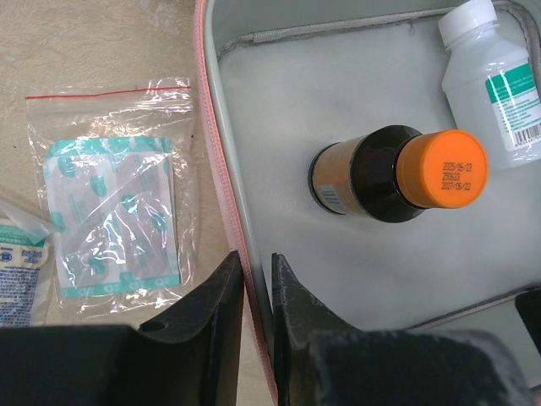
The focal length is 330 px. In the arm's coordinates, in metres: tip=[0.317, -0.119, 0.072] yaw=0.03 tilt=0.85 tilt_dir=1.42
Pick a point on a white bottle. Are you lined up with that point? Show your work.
White bottle: at (489, 84)
Going straight down, the gripper lands at: (257, 260)
Gap right in the picture ~ 0.134 m
Gap up in the picture ~ 0.094 m
Picture right, in the arm's axes = (cos(yaw), sin(yaw)) = (cos(0.03), sin(0.03)) = (1.000, 0.030)
Picture up, in the arm's axes = (-sin(yaw), cos(yaw)) = (-0.030, 1.000)
Move = gap right * picture right + gap up * picture up = 0.134 * (1.000, 0.030) + 0.094 * (-0.030, 1.000) = (0.131, 0.098) m
Goal = tip + move = (0.317, -0.119) + (0.131, 0.098) = (0.448, -0.021) m
Length of the move = sqrt(0.131**2 + 0.098**2) = 0.164 m
Lined up (within 0.02 m)? 0.164 >= 0.02, so no
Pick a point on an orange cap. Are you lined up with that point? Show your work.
Orange cap: at (442, 167)
Going straight down, the gripper lands at: (257, 260)
Gap right in the picture ~ 0.057 m
Gap up in the picture ~ 0.038 m
Picture right, in the arm's axes = (cos(yaw), sin(yaw)) = (cos(0.03), sin(0.03)) = (1.000, 0.030)
Picture up, in the arm's axes = (-sin(yaw), cos(yaw)) = (-0.030, 1.000)
Move = gap right * picture right + gap up * picture up = 0.057 * (1.000, 0.030) + 0.038 * (-0.030, 1.000) = (0.056, 0.040) m
Goal = tip + move = (0.317, -0.119) + (0.056, 0.040) = (0.373, -0.079) m
Length of the move = sqrt(0.056**2 + 0.040**2) = 0.069 m
Lined up (within 0.02 m)? 0.069 >= 0.02, so no
